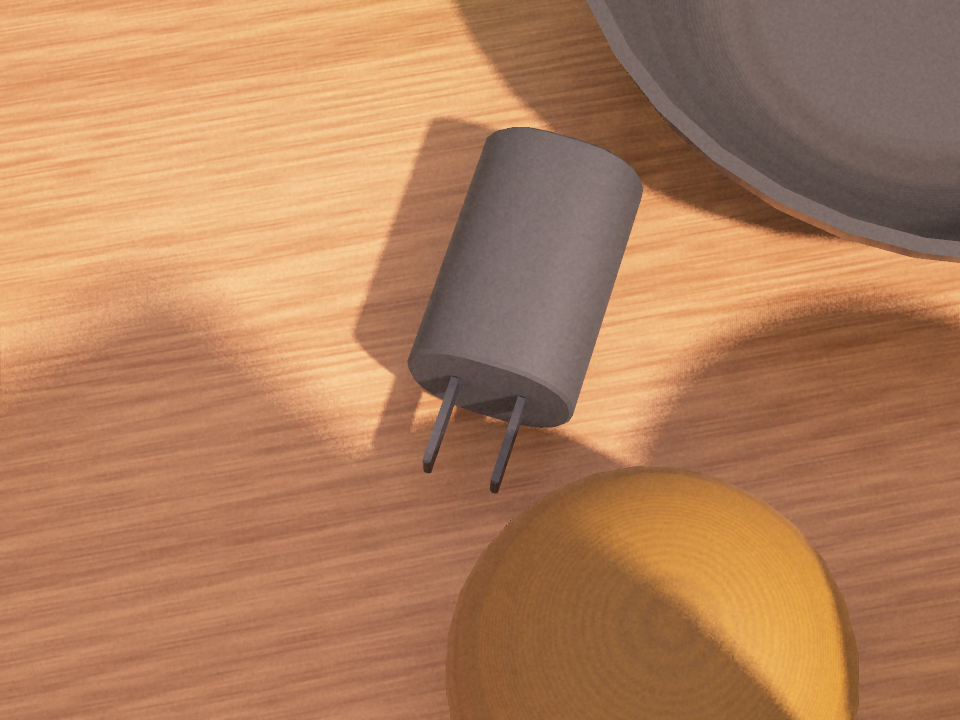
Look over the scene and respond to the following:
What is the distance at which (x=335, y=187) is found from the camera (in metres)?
0.369

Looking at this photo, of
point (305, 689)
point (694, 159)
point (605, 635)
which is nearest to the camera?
point (605, 635)

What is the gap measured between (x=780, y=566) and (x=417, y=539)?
0.279 feet

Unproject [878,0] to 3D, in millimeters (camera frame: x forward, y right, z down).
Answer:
(381, 82, -74)

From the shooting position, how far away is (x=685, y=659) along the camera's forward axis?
26.7 centimetres

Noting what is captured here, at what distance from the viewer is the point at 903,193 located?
1.180 feet

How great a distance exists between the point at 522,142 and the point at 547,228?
0.061 feet

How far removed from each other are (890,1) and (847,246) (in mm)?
55

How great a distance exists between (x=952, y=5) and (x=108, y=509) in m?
0.198

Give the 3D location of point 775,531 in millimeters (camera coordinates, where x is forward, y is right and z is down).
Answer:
(285, 46, 27)

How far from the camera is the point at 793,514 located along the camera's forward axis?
0.344 meters

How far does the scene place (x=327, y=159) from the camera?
371 mm

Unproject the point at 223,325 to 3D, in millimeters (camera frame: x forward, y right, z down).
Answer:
(358, -50, -7)

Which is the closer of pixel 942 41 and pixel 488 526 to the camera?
pixel 488 526

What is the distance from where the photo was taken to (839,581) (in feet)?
1.114

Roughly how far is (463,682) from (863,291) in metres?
0.125

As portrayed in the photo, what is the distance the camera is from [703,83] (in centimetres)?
36.2

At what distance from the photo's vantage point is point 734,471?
347 mm

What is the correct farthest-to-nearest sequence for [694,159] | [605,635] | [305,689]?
[694,159] > [305,689] > [605,635]

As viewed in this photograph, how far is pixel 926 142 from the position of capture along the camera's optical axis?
0.368 meters

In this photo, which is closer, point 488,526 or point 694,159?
point 488,526

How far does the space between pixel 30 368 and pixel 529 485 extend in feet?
0.323

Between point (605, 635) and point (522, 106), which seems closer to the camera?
point (605, 635)
